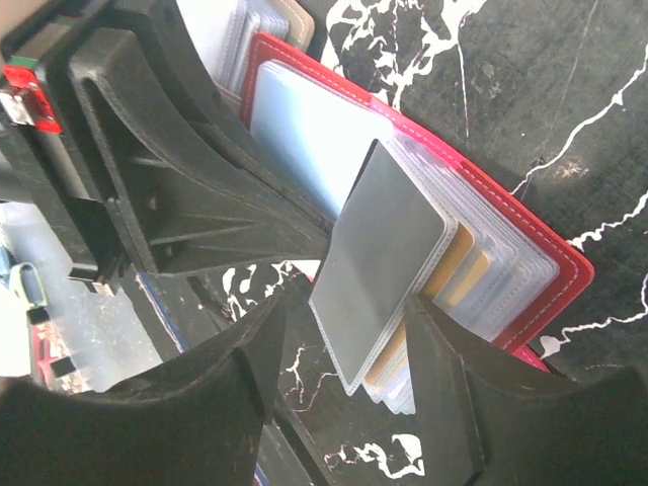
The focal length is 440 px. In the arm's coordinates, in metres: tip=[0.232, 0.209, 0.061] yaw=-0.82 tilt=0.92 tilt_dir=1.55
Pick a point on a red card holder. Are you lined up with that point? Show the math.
Red card holder: pixel (269, 50)
Spot straight below the gripper: (376, 289)
Gap right in the picture ≈ -0.057 m
Gap up in the picture ≈ 0.087 m
Picture right, in the arm's axes = (cos(yaw), sin(yaw)) = (cos(-0.82), sin(-0.82)) = (0.682, -0.731)
Picture up, in the arm's axes = (-sin(yaw), cos(yaw)) = (0.731, 0.682)
Move = gap right × picture right + gap up × picture up = -0.057 × (0.682, -0.731) + 0.087 × (0.731, 0.682) = (0.025, 0.101) m
Goal = tip + move = (0.232, 0.209) + (0.025, 0.101) = (0.257, 0.310) m
Distance to move = √(0.025² + 0.101²) = 0.104 m
Lined up (within 0.02 m)? 0.104 ≥ 0.02, so no
